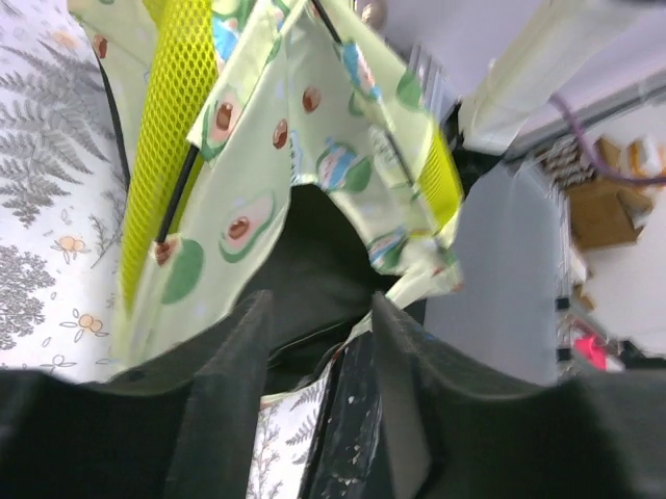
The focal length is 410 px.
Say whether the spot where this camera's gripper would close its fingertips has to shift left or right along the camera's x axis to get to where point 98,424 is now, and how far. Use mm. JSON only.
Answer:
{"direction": "left", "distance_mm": 21}

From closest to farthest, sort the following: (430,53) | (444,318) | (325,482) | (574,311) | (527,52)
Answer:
(527,52)
(325,482)
(444,318)
(430,53)
(574,311)

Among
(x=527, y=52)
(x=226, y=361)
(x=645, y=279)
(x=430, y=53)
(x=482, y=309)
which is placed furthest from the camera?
(x=645, y=279)

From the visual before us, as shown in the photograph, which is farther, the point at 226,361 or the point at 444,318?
the point at 444,318

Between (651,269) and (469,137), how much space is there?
2103 mm

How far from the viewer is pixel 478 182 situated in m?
0.740

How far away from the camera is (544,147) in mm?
792

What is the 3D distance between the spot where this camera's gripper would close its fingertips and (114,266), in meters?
0.241

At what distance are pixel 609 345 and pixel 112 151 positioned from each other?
3.334 ft

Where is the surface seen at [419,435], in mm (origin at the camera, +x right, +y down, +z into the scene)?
(16, 30, 68)

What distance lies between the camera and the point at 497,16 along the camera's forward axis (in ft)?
2.129

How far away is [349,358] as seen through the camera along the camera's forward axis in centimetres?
45.4

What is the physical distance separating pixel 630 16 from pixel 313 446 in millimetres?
452

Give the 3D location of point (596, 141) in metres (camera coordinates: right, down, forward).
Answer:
(1.581, -0.647, 2.344)

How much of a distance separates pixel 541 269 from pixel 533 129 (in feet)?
0.915

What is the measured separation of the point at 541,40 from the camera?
34.2cm

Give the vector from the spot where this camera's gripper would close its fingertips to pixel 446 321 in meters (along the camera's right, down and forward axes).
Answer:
(0.175, 0.080, 0.431)

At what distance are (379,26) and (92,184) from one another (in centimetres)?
46.8

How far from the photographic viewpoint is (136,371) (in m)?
0.077

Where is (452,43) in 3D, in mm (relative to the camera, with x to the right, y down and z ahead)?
(221, -365, 702)

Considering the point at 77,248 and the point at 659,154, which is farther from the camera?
the point at 659,154

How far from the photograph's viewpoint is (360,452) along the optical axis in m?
0.430

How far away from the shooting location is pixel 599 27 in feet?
1.052

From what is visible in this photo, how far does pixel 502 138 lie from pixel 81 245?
0.426 meters

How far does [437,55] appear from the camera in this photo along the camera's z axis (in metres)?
0.728

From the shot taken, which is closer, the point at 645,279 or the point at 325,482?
the point at 325,482

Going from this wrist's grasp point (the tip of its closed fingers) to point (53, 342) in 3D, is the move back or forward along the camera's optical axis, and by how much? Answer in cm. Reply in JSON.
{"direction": "forward", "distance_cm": 13.7}
